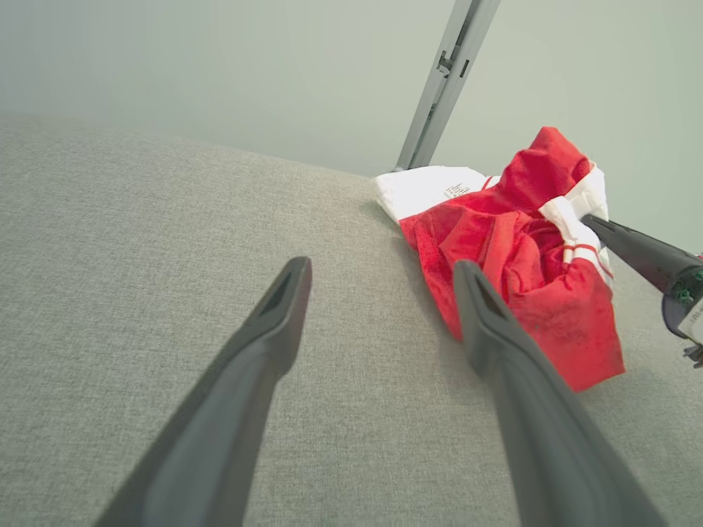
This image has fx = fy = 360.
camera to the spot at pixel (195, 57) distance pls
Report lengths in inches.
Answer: 25.6 in
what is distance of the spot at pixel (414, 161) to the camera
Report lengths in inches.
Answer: 32.6 in
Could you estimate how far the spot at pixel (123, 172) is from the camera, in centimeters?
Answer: 31.6 cm
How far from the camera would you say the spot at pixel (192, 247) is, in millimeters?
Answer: 264 mm
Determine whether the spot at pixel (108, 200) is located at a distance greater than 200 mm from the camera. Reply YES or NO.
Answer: YES
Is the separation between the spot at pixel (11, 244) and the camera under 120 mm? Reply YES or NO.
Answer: NO
